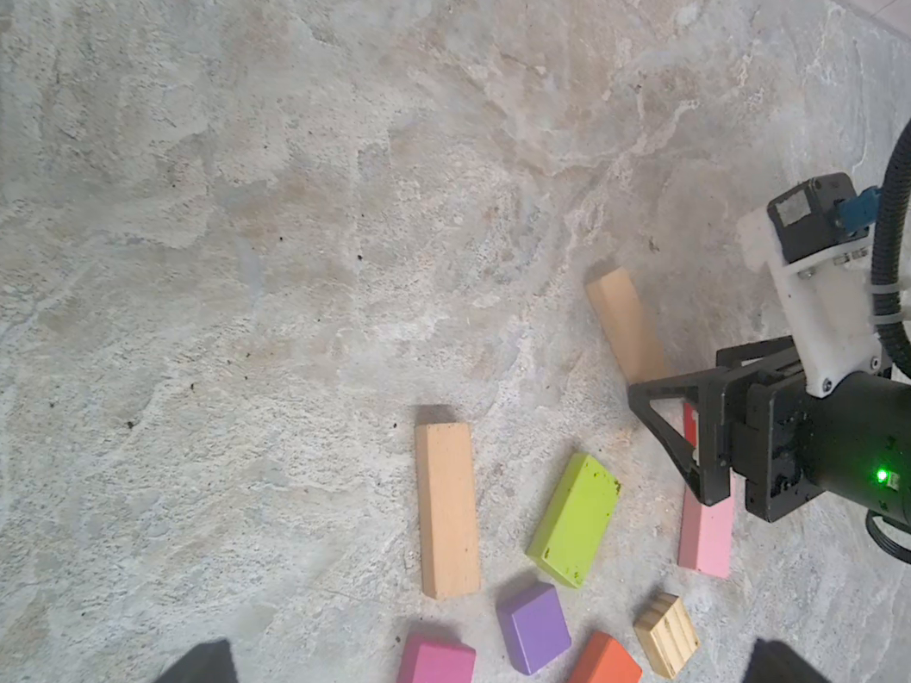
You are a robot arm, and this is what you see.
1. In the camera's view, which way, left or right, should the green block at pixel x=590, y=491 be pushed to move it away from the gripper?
Right.
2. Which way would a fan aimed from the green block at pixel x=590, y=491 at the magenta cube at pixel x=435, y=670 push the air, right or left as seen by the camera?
Left.
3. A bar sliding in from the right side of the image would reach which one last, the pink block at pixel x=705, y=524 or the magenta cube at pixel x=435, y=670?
The magenta cube.
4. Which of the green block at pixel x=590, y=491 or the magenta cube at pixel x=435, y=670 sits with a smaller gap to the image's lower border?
The magenta cube.
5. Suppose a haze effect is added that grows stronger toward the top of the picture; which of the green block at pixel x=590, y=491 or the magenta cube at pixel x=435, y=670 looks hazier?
The green block.
